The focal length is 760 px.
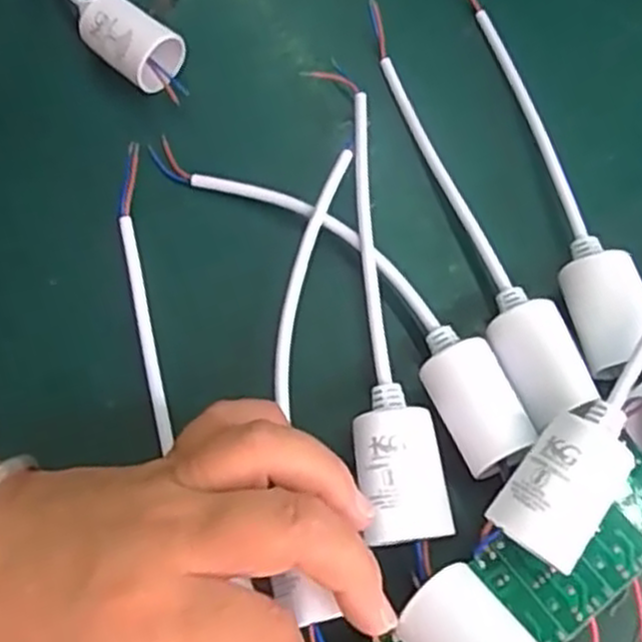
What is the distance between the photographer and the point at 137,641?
20.9 centimetres

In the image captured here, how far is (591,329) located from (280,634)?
0.151 m

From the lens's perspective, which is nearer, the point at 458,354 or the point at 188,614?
the point at 188,614

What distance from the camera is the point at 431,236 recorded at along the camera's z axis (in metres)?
0.321

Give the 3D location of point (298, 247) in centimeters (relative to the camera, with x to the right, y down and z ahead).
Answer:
(-0.9, -3.0, 30.9)

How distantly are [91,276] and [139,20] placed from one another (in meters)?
0.118

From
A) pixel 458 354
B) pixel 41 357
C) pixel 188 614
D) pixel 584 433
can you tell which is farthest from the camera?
pixel 41 357

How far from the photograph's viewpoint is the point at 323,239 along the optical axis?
310 millimetres

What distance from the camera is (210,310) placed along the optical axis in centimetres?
31.3

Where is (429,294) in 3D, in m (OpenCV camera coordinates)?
(0.043, -0.011, 0.305)

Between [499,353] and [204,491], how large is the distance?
0.116 meters

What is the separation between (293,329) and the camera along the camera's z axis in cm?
29.8

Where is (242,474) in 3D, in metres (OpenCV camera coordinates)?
(-0.023, 0.045, 0.230)

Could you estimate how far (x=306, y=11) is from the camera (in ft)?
1.168

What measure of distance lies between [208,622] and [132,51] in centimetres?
24.2

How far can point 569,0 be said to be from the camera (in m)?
0.351

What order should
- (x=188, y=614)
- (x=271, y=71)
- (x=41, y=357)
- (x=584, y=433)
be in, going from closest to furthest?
(x=188, y=614) → (x=584, y=433) → (x=41, y=357) → (x=271, y=71)

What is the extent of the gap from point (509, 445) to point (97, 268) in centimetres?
18.4

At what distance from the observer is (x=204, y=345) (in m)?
0.307

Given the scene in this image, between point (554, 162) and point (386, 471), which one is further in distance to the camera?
point (554, 162)

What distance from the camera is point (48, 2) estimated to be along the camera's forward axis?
365mm

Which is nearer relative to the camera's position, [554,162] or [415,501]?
[415,501]

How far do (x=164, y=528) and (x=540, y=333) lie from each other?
0.143 meters
